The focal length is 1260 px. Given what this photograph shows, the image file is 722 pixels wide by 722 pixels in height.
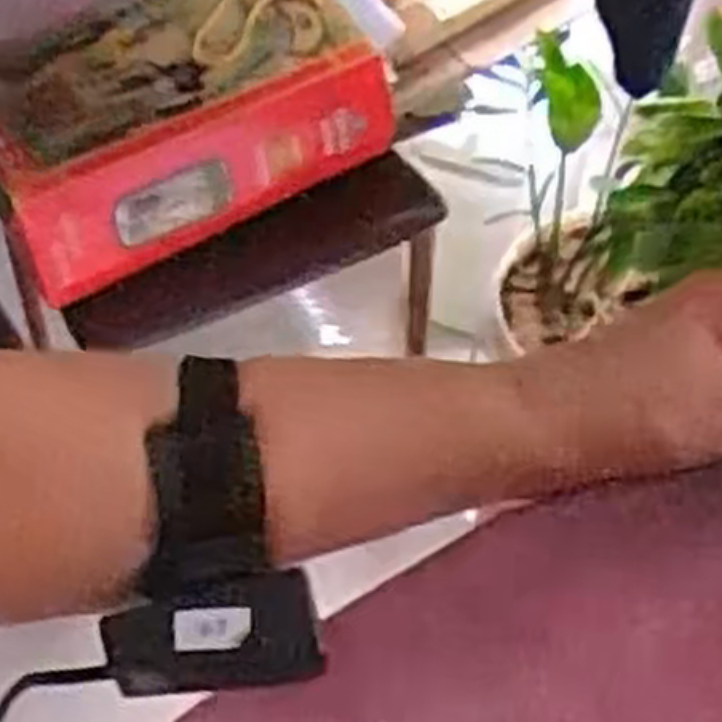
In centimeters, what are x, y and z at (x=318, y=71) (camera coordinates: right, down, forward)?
(-4.6, -31.1, 133.5)

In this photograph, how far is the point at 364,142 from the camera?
1384 mm

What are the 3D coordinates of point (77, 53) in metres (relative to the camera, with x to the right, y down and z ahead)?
(-0.326, -0.355, 1.404)

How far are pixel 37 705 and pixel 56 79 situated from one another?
943 mm

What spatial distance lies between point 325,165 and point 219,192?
14.3 centimetres

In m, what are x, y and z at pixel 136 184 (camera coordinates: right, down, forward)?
(-0.237, -0.187, 1.304)

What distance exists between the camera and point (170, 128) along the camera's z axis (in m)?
1.305

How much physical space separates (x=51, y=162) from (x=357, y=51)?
367mm

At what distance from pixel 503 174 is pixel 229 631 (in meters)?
1.187

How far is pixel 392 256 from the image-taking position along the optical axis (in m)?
1.498

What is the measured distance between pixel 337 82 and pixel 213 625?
3.274ft

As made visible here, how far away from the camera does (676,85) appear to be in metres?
1.337

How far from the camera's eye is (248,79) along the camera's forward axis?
1.329 meters

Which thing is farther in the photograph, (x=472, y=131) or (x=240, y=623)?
(x=472, y=131)

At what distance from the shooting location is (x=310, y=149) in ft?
4.458

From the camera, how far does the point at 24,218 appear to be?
1276mm

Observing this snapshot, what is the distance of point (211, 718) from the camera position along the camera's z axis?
1.671 ft

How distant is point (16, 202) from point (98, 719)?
2.559 feet

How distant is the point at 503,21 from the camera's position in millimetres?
1429
